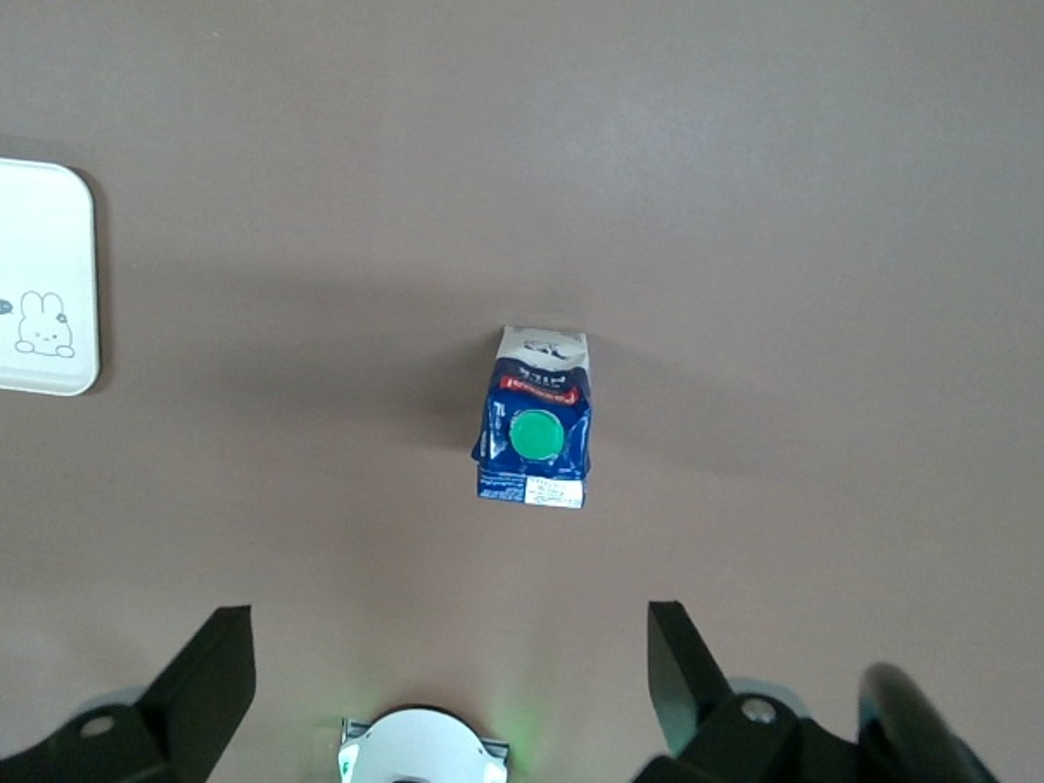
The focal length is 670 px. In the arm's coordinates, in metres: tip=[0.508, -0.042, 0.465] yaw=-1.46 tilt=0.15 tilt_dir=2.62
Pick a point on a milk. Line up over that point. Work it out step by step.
Milk: at (534, 439)
Going straight down, the gripper lands at: (521, 317)
Error right in the picture ≈ 0.016 m
Error up in the picture ≈ -0.047 m
Picture right, in the arm's axes = (cos(yaw), sin(yaw)) = (cos(-1.46), sin(-1.46)) = (0.111, -0.994)
Picture up, in the arm's axes = (-sin(yaw), cos(yaw)) = (0.994, 0.111)
Move = error right × picture right + error up × picture up = 0.016 × (0.111, -0.994) + (-0.047) × (0.994, 0.111) = (-0.045, -0.021) m
New position = tip + move = (0.508, -0.042) + (-0.045, -0.021) = (0.463, -0.063) m
Length of the move = √((-0.045)² + (-0.021)²) = 0.050 m
Lined up already (within 0.02 m)? 0.050 ≥ 0.02, so no
